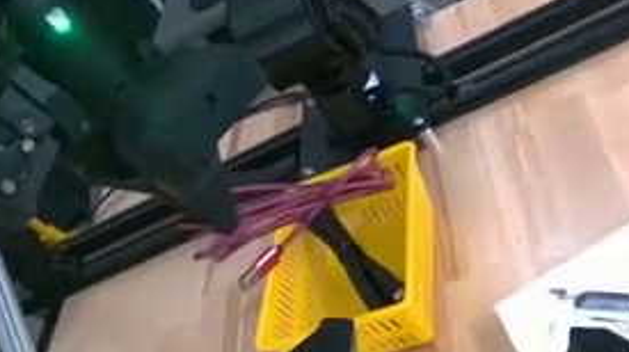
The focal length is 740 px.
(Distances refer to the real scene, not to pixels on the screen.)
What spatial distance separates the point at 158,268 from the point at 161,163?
16.62 inches

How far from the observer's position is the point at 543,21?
0.63 m

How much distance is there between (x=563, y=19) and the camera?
24.53 inches

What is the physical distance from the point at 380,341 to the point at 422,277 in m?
0.05

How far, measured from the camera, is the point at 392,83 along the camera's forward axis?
63.8cm

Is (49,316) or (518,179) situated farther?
(49,316)

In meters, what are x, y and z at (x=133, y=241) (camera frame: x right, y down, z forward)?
(-0.177, 0.066, 0.761)

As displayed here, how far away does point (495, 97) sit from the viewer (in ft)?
2.03

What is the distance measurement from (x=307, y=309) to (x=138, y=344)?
8.06 inches

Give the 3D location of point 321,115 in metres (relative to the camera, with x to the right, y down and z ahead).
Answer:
(0.009, -0.056, 0.702)

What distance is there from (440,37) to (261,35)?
0.23 m

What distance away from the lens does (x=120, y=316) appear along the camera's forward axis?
0.71 meters

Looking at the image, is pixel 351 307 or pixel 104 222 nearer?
pixel 351 307

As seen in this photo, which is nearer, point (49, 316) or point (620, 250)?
point (620, 250)

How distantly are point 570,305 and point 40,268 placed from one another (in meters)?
0.55

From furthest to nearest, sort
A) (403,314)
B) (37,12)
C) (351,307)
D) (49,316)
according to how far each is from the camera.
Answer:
(49,316)
(351,307)
(403,314)
(37,12)

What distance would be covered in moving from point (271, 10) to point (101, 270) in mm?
350

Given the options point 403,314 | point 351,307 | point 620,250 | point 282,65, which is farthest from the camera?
point 282,65

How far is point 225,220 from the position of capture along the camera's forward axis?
16.06 inches

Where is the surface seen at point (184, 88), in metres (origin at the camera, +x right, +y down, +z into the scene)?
(-0.051, -0.035, 0.308)

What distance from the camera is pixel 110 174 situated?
0.36 meters

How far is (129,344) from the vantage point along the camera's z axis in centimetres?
66.9

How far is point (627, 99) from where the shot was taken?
1.746ft
